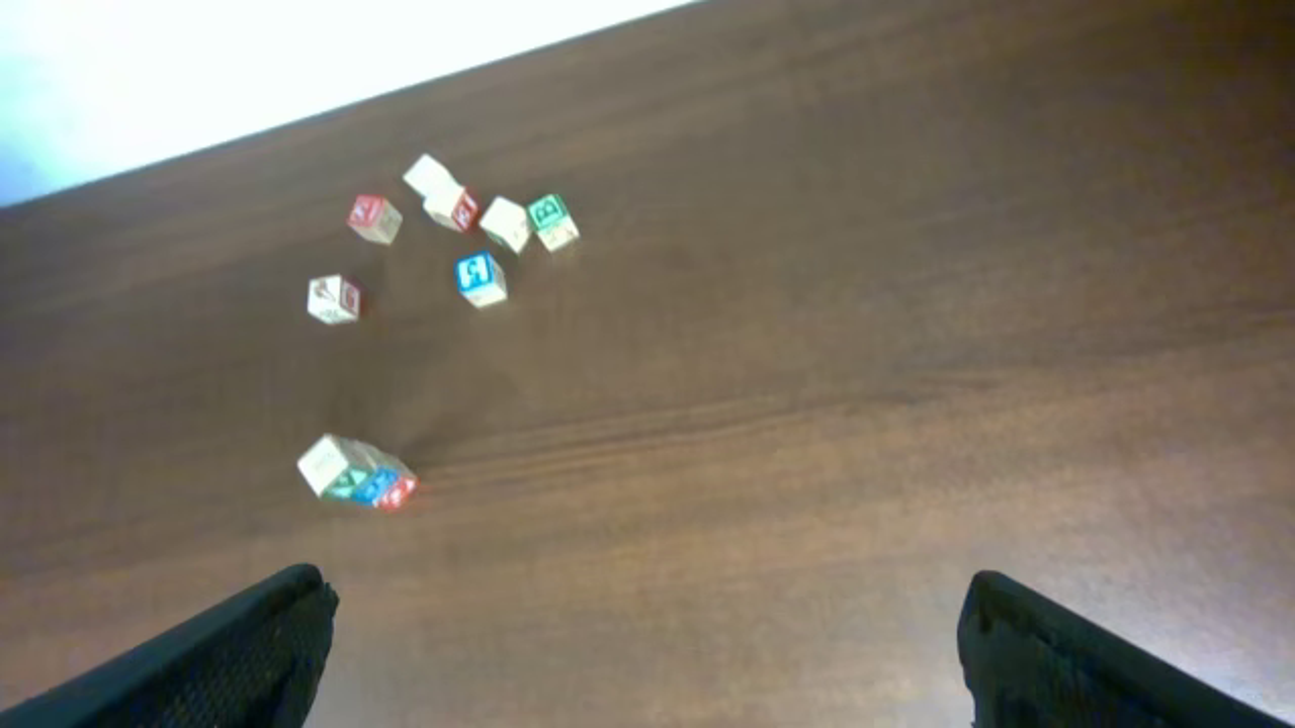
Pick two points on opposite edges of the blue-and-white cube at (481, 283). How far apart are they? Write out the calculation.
True size ≈ 4.3 cm
Edges: (472, 255), (489, 304)
Apparent size = √((489 - 472)² + (304 - 255)²) = 52 px
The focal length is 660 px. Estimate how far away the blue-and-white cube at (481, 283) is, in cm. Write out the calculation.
Distance = focal length × true size / apparent size = 660 × 4.3 / 52 = 54.6 cm
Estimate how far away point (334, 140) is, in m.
0.661
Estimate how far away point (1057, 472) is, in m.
0.428
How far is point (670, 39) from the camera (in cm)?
61.4
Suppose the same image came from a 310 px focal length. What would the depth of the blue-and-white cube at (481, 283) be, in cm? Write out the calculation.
Distance = focal length × true size / apparent size = 310 × 4.3 / 52 = 25.6 cm
